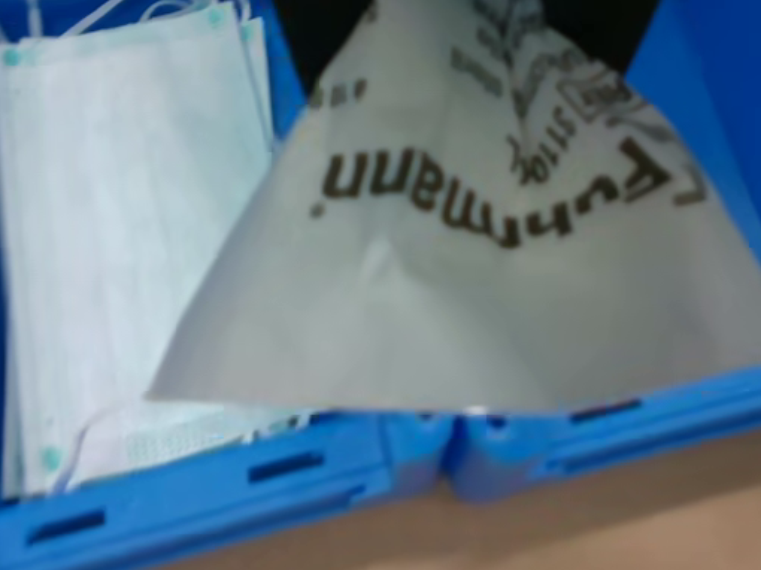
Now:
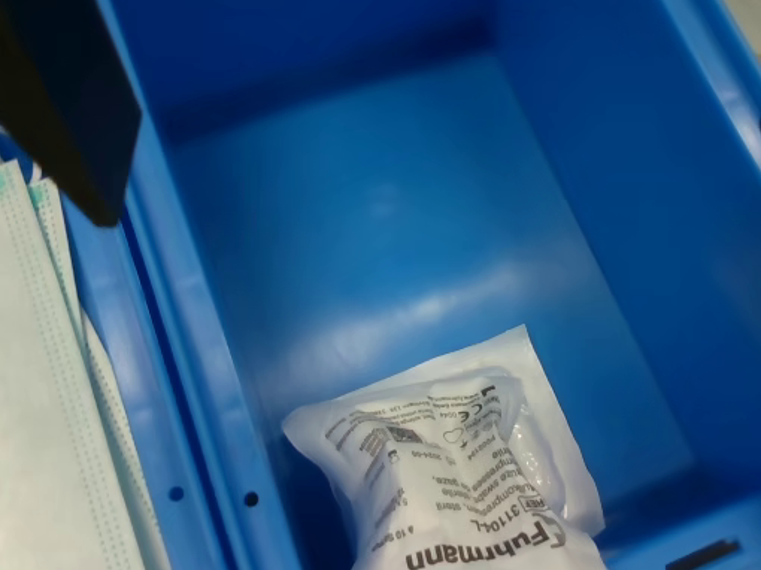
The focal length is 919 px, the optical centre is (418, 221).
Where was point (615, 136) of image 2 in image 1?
[758, 4]
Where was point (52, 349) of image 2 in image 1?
[250, 153]
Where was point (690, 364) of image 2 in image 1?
out of view
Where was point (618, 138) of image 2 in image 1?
out of view
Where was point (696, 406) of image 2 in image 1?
out of view
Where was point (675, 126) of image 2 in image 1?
out of view
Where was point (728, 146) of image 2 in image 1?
out of view
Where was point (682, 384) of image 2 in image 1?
out of view
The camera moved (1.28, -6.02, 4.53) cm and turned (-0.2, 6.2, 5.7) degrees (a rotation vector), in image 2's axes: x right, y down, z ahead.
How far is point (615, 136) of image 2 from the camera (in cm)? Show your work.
Same point in image 1: (758, 4)
Lens distortion: small
Corrected for the turn = (758, 4) rotated by (0.2, -6.2, -5.7) degrees = (627, -19)
Shift in y = -19 - 136 = -155 px
Pixels from centre = -19 - 221 = -240 px
Depth = (focal length · move down - pixels from centre · move ahead) / shift = (919 · (-6.02) - (-240) · 4.53) / (-155) = (-5532.38 - (-1087.2)) / (-155) = -4445.18 / (-155) = 28.7 cm
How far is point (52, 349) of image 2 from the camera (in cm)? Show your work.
Same point in image 1: (250, 153)
Lens distortion: small
Corrected for the turn = (250, 153) rotated by (0.2, -6.2, -5.7) degrees = (139, 170)
Shift in y = 170 - 349 = -179 px
Pixels from centre = 170 - 221 = -51 px
Depth = (focal length · move down - pixels from centre · move ahead) / shift = (919 · (-6.02) - (-51) · 4.53) / (-179) = (-5532.38 - (-231.03)) / (-179) = -5301.35 / (-179) = 29.6 cm
